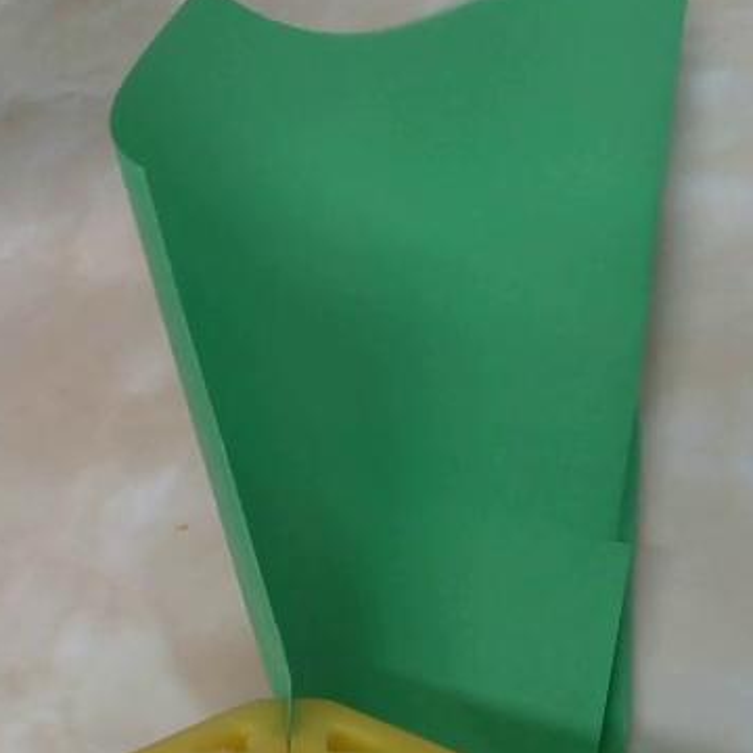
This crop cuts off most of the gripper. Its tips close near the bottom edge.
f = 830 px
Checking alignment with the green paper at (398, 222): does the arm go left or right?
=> right
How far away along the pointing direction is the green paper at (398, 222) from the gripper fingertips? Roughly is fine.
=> 69 mm
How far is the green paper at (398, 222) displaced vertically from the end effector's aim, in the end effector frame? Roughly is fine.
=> up: 44 mm
